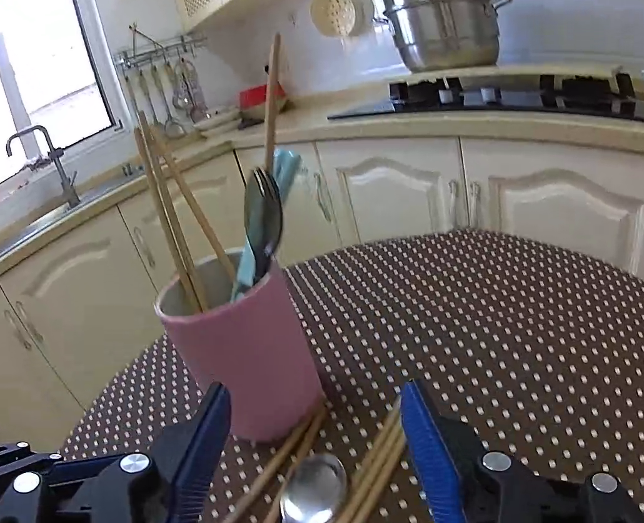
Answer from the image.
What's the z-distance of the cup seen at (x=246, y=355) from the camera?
approx. 20.7 cm
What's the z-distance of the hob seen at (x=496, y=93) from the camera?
approx. 65.2 cm
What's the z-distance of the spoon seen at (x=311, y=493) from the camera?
approx. 18.4 cm
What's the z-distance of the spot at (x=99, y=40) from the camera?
approx. 129.2 cm
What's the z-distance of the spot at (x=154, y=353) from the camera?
approx. 36.6 cm
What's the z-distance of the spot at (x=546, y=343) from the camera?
approx. 24.7 cm
